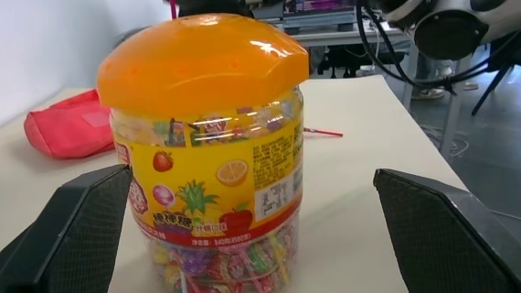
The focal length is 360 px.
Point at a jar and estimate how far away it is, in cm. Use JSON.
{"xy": [211, 166], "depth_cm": 18.4}
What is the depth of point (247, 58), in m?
0.173
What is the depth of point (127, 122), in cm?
19.1
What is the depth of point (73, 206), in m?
0.070
